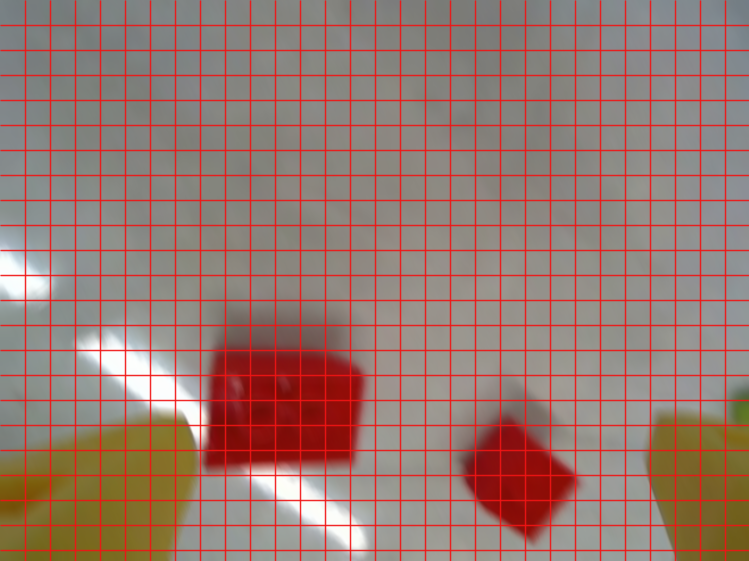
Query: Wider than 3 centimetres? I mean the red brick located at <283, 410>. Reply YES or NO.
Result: YES.
